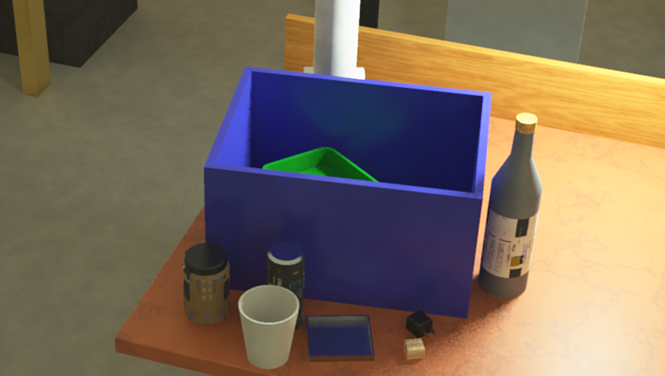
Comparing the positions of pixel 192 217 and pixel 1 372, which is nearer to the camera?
pixel 1 372

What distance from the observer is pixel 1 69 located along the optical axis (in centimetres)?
400.5

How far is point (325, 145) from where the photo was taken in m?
2.127

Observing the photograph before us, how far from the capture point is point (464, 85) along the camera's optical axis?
2.384 meters

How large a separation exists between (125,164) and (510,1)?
1165mm

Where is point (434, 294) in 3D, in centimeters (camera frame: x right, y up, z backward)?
(15.2, -15.9, -190.3)

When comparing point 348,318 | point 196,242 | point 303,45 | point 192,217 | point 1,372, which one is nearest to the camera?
point 348,318

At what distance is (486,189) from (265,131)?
39.7 cm

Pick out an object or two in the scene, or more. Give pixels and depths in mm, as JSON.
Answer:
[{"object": "block", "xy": [414, 348], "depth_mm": 1832}, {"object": "cup", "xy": [268, 337], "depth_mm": 1766}]

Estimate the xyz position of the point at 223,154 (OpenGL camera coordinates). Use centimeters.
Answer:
(-16.2, 5.0, -190.9)

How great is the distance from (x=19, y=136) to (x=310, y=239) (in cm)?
202.3

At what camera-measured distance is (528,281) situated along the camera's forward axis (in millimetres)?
1999

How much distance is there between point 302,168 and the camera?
2091 mm

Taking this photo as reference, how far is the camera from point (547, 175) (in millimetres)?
2247

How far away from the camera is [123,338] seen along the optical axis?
185.3 cm

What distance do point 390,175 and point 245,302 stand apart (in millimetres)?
442

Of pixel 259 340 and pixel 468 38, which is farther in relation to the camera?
pixel 468 38

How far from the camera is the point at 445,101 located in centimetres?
204.6
